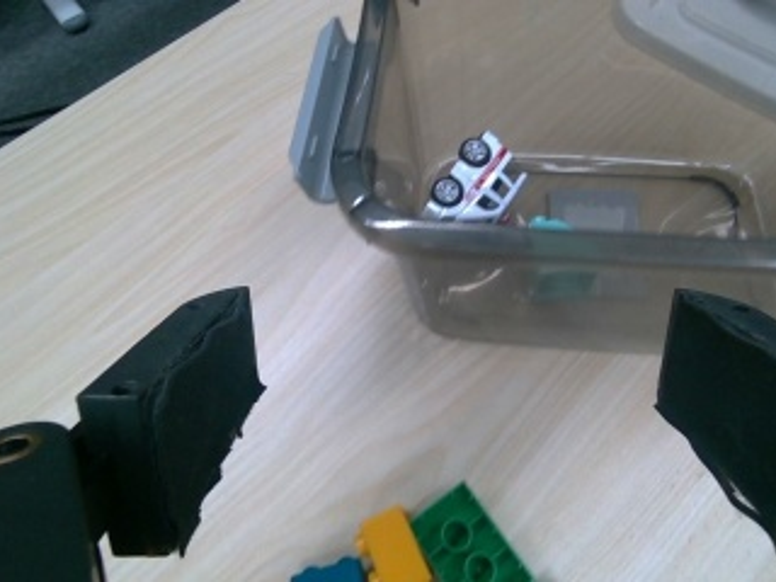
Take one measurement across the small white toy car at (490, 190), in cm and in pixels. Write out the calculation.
Real size ≈ 3.5 cm
Edge pixels: (452, 172), (511, 201)
Apparent size = √((511 − 452)² + (201 − 172)²) = 66 px
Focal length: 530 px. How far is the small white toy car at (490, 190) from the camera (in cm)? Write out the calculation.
Depth = focal length × real size ÷ apparent size = 530 × 3.5 ÷ 66 = 28.1 cm
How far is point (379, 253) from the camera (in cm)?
30.9
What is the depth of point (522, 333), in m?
0.261
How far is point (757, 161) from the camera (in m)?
0.323
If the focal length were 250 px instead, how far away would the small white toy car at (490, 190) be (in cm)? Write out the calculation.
Depth = focal length × real size ÷ apparent size = 250 × 3.5 ÷ 66 = 13.3 cm
